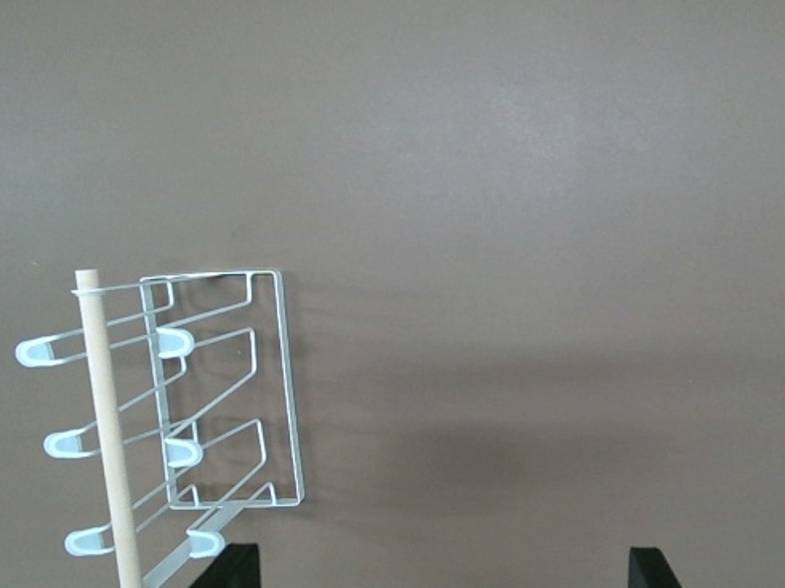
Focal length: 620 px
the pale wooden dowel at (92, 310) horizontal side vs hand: left
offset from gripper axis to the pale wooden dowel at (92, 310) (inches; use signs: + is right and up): [-10.0, 1.9]
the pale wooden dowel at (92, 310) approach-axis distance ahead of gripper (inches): 9.9
